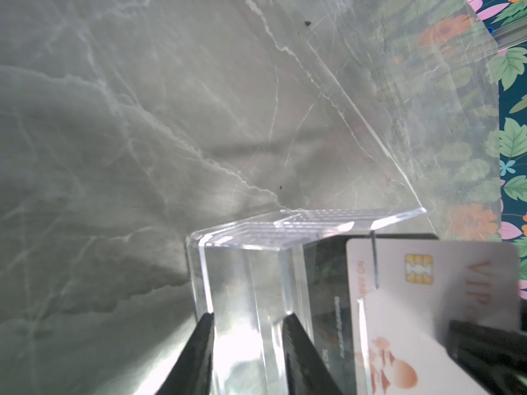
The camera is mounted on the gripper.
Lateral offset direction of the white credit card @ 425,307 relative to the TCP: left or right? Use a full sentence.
Horizontally, the white credit card @ 425,307 is offset from the gripper to the right.
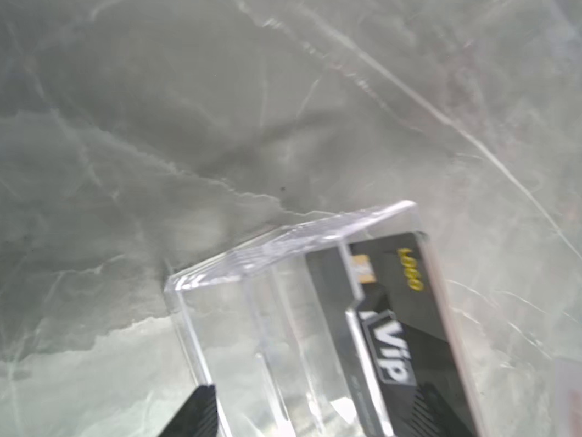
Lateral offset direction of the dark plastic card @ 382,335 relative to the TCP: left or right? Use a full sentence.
Horizontally, the dark plastic card @ 382,335 is offset from the gripper to the right.
